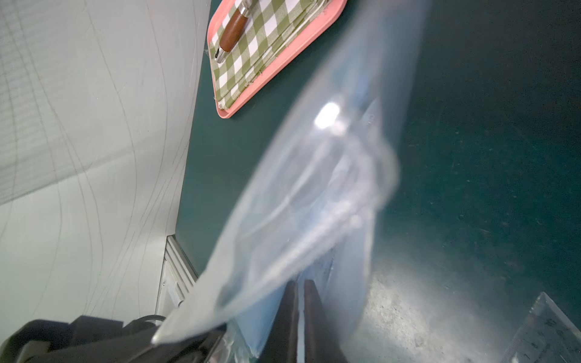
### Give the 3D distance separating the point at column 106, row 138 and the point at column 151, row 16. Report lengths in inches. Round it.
Straight line: 10 in.

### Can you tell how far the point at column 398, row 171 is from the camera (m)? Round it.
Around 0.21 m.

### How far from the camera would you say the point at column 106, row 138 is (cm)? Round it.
That's 43 cm.

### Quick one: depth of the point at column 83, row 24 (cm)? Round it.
The depth is 35 cm.

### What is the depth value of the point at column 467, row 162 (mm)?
Estimated at 175 mm.

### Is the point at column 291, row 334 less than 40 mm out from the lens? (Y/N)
N

